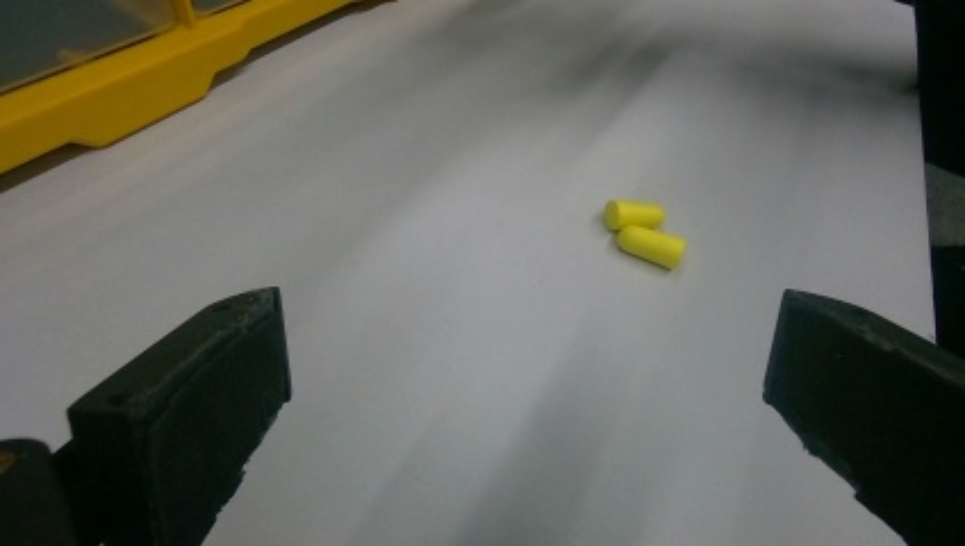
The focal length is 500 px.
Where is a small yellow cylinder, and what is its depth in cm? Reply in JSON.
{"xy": [652, 244], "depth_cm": 19.1}
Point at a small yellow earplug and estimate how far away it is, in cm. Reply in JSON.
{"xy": [624, 212], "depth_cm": 19.7}
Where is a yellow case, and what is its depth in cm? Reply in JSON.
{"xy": [101, 98], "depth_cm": 18.5}
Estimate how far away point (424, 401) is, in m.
0.150
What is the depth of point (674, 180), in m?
0.235
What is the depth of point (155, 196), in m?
0.184
